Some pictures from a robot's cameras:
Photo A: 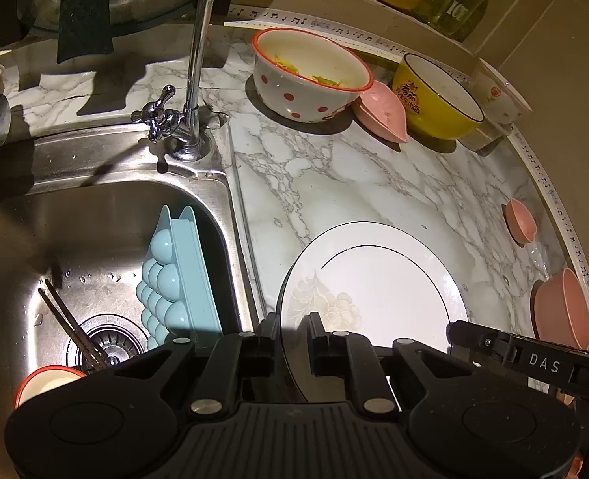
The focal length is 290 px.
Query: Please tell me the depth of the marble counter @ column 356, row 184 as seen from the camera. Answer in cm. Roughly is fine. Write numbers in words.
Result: twenty-six centimetres
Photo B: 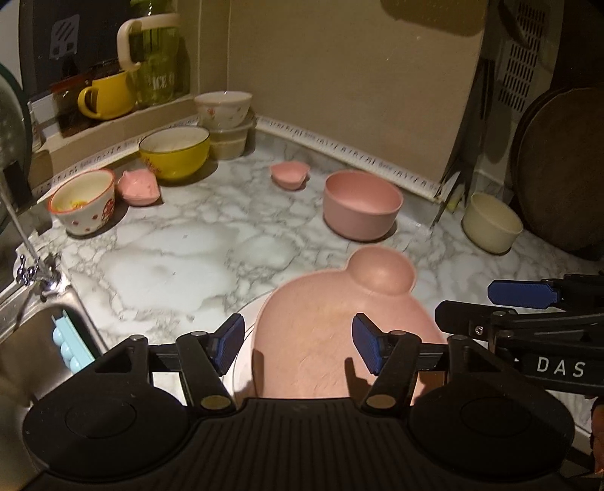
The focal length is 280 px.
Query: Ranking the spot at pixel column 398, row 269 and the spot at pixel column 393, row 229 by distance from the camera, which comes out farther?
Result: the spot at pixel column 393, row 229
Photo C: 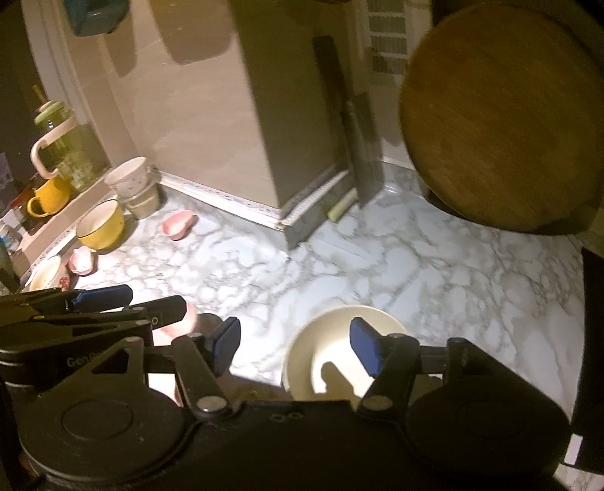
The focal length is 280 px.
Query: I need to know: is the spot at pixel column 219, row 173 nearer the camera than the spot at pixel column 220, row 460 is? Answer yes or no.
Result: no
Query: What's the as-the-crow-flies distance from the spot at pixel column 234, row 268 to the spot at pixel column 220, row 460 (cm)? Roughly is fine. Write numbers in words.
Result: forty-two centimetres
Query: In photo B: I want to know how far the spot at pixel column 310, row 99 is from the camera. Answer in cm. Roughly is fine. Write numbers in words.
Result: forty-five centimetres
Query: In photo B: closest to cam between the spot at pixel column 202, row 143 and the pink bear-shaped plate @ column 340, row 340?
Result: the pink bear-shaped plate @ column 340, row 340
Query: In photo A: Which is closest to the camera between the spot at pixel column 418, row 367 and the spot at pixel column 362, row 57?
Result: the spot at pixel column 418, row 367
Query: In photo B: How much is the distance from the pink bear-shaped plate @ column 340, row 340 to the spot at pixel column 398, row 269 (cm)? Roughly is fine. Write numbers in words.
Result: ten centimetres
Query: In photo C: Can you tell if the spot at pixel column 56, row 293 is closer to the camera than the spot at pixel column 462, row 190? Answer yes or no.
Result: yes
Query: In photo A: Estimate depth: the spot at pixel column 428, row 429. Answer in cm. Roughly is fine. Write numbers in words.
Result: five centimetres
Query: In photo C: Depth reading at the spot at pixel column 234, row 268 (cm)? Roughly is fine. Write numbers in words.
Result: forty-five centimetres
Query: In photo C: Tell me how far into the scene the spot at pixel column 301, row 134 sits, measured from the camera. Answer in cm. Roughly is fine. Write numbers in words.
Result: thirty-eight centimetres
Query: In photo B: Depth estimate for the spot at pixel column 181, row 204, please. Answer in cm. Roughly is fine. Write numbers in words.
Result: forty-two centimetres
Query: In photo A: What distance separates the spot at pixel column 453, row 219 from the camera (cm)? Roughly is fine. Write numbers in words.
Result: twenty-nine centimetres
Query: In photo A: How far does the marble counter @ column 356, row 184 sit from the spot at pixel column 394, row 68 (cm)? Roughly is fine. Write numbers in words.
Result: twenty-two centimetres
